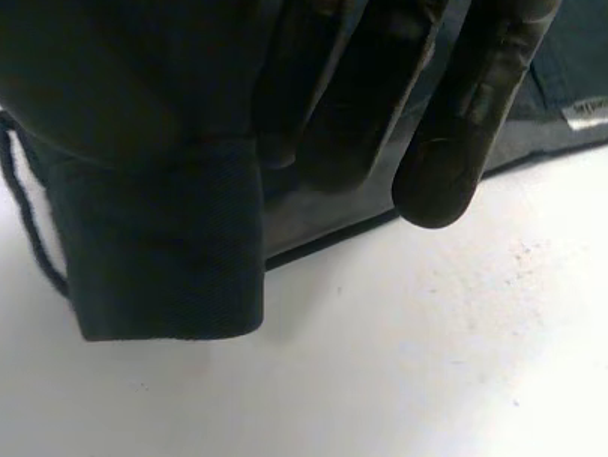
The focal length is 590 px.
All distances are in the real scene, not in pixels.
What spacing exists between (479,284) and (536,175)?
0.064 m

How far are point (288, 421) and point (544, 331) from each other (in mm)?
108

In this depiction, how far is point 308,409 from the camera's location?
0.173 m

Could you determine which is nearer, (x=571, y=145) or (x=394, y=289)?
(x=394, y=289)

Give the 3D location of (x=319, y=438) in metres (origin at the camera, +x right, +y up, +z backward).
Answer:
(0.004, -0.060, -0.172)

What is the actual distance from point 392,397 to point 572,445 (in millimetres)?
73

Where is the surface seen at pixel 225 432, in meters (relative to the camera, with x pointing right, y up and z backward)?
(-0.021, -0.055, -0.161)

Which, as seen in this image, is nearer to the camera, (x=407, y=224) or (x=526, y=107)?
(x=407, y=224)

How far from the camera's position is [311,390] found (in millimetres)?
176

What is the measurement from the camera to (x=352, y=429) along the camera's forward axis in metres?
0.177

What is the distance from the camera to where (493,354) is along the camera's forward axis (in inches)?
8.25

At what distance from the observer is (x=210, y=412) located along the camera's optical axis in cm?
16.1

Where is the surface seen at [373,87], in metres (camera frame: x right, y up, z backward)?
(0.014, 0.029, -0.125)

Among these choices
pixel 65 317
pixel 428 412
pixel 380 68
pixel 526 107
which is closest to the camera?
pixel 380 68

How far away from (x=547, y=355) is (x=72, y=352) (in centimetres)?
16.3

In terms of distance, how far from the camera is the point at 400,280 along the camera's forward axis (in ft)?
0.665

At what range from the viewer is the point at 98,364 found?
0.501ft

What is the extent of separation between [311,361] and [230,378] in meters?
0.026

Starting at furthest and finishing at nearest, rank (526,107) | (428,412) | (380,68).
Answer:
(526,107) → (428,412) → (380,68)

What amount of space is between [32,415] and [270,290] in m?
0.074

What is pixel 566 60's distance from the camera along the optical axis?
0.903ft

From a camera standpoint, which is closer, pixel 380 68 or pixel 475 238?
pixel 380 68

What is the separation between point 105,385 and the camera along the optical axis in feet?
0.497
